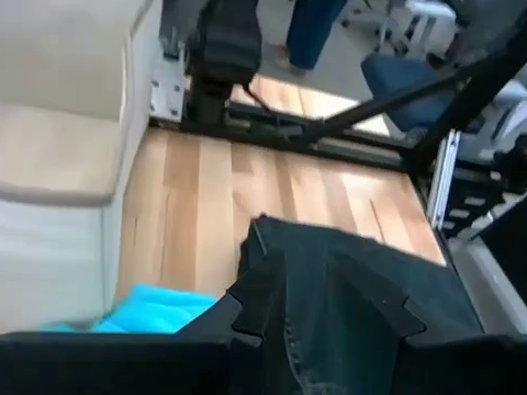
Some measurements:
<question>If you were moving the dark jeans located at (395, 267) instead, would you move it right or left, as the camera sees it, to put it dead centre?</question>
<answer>left</answer>
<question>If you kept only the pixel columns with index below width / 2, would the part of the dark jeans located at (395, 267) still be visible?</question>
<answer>no</answer>
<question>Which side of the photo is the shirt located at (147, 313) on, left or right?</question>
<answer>left</answer>
